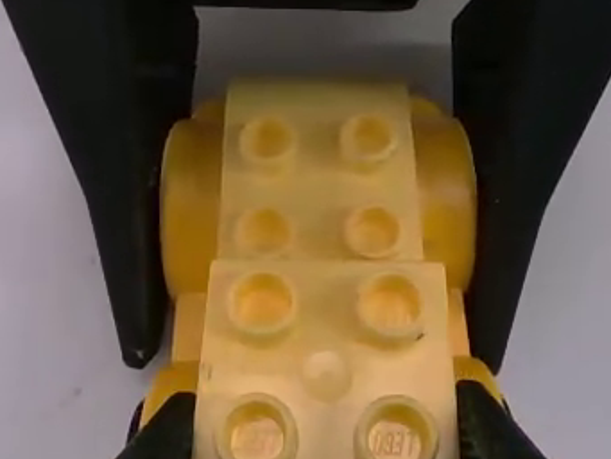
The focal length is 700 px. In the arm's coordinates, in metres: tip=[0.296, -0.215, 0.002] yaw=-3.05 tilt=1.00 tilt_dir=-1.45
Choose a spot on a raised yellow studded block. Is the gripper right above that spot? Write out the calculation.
Raised yellow studded block: at (327, 355)
Going straight down, the gripper lands at: (325, 427)
Gap right in the picture ≈ 0.001 m
Gap up in the picture ≈ 0.007 m
Picture right, in the arm's axes = (cos(yaw), sin(yaw)) = (cos(-3.05), sin(-3.05)) = (-0.996, -0.091)
Picture up, in the arm's axes = (-sin(yaw), cos(yaw)) = (0.091, -0.996)
Move = gap right · picture right + gap up · picture up = 0.001 · (-0.996, -0.091) + 0.007 · (0.091, -0.996) = (0.000, -0.007) m
New position = tip + move = (0.296, -0.215) + (0.000, -0.007) = (0.296, -0.222) m
Length of the move = √(0.000² + (-0.007)²) = 0.007 m
Lined up (within 0.02 m)? 0.007 < 0.02, so yes
